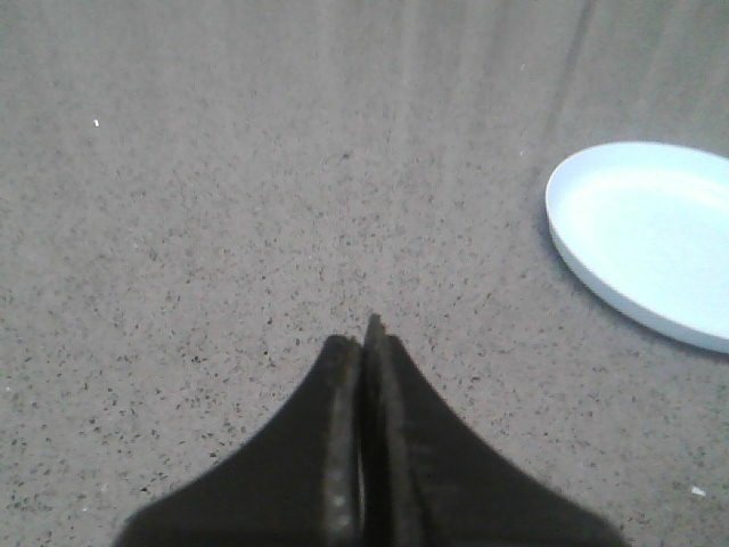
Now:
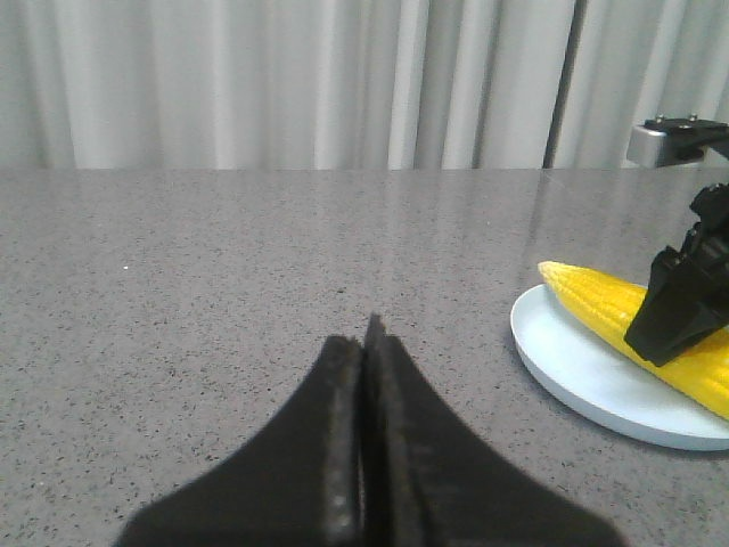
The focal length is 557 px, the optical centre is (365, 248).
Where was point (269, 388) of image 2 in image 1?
[264, 274]
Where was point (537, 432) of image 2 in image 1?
[566, 330]
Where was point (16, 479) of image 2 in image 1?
out of view
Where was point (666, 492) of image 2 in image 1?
[709, 404]
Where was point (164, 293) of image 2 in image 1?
[143, 156]
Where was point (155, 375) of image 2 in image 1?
[135, 257]
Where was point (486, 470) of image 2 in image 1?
on the gripper
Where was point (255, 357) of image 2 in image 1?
[249, 237]
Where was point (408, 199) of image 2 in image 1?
[428, 39]
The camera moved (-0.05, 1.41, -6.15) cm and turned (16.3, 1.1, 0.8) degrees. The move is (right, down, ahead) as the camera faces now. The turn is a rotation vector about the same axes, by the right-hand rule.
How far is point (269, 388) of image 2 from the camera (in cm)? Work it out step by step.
Match in image 1: (264, 274)
Lens distortion: small
Corrected for the turn = (264, 274) rotated by (-16.3, -1.1, -0.8) degrees = (248, 442)
Disparity in y = 442 − 388 = 54 px
Pixels from centre = 442 − 248 = 194 px
Depth = (focal length × move down − pixels from centre × move ahead) / disparity = (557 × 1.41 − 194 × (-6.15)) / 54 = (785.37 − (-1193.1)) / 54 = 1978.47 / 54 = 36.6 cm
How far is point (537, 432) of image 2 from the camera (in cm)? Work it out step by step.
Match in image 1: (566, 330)
Lens distortion: small
Corrected for the turn = (566, 330) rotated by (-16.3, -1.1, -0.8) degrees = (573, 500)
Disparity in y = 500 − 432 = 68 px
Pixels from centre = 500 − 248 = 252 px
Depth = (focal length × move down − pixels from centre × move ahead) / disparity = (557 × 1.41 − 252 × (-6.15)) / 68 = (785.37 − (-1549.8)) / 68 = 2335.17 / 68 = 34.3 cm
